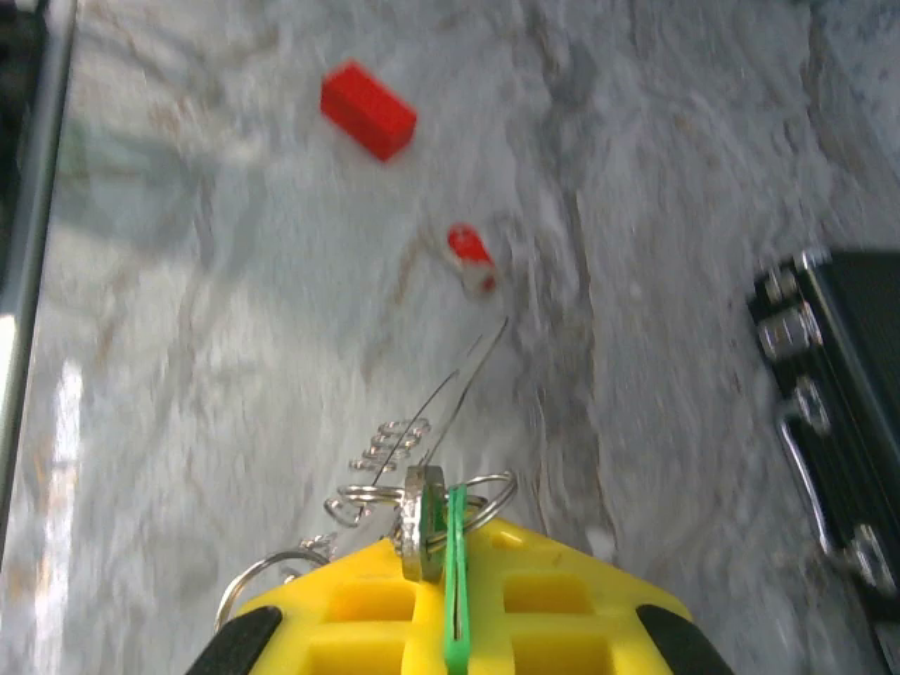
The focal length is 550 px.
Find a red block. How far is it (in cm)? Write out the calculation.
Position in the image: (357, 101)
Opposite edges: (326, 77), (407, 144)
Apparent size = √((407 − 326)² + (144 − 77)²) = 105 px
True size ≈ 6.6 cm
Depth = focal length × true size / apparent size = 550 × 6.6 / 105 = 34.6 cm
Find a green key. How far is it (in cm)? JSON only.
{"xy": [457, 639], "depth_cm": 5.9}
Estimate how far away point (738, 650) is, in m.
0.313
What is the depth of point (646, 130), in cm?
46.1
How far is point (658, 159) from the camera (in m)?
0.452
